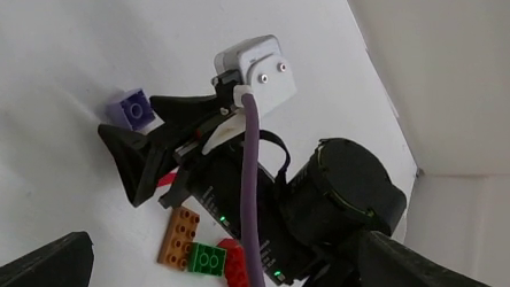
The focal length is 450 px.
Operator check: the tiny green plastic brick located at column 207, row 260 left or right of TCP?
left
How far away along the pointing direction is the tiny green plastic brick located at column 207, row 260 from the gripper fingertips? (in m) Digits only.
0.165
